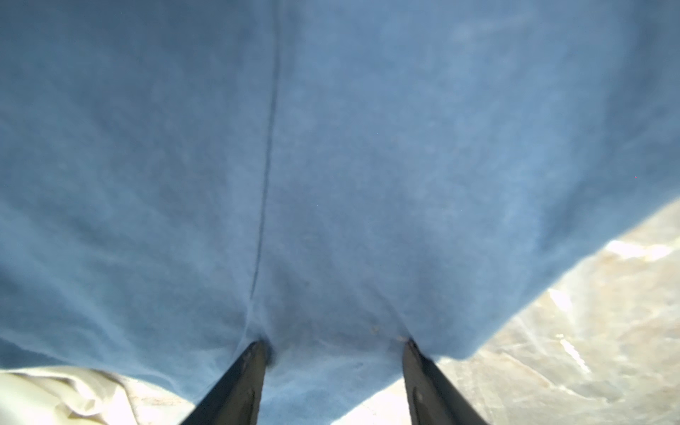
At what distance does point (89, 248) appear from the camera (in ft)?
0.240

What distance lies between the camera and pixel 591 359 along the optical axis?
10.1 centimetres

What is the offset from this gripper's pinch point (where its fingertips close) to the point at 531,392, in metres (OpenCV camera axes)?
(0.103, 0.036, 0.029)

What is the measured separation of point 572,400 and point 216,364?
18.1 cm

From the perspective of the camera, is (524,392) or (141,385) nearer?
(524,392)

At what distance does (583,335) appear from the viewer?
0.299 feet

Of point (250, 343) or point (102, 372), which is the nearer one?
point (250, 343)

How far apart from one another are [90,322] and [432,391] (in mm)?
131

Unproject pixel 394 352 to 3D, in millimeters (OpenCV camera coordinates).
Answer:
(23, 51, 94)

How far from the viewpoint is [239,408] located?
70 mm

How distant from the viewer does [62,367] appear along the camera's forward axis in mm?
134

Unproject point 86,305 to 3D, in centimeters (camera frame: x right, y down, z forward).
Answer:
(-9.2, 3.1, 8.7)

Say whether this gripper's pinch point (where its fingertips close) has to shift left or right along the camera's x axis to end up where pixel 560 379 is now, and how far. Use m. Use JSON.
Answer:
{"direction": "right", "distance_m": 0.107}

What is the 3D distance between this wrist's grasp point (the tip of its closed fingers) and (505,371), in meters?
0.085

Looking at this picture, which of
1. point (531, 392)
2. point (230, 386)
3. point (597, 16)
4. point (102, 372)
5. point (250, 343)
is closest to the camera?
point (597, 16)

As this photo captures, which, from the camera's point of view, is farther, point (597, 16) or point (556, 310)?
point (556, 310)

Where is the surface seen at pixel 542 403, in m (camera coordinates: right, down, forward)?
(0.115, 0.097, 0.131)

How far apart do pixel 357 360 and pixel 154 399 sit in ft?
0.595

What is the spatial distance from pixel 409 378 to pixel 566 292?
59 mm

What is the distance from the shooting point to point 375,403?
150 millimetres

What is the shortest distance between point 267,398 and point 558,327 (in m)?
0.133

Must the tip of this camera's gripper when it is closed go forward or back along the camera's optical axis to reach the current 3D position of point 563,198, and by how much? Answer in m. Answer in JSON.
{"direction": "back", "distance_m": 0.041}

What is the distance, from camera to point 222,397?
0.065 m

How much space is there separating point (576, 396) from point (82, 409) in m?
0.280

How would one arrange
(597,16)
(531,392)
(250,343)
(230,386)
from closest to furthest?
(597,16), (230,386), (250,343), (531,392)

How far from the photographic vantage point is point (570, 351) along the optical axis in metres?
0.098

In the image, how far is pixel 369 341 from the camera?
0.091 m
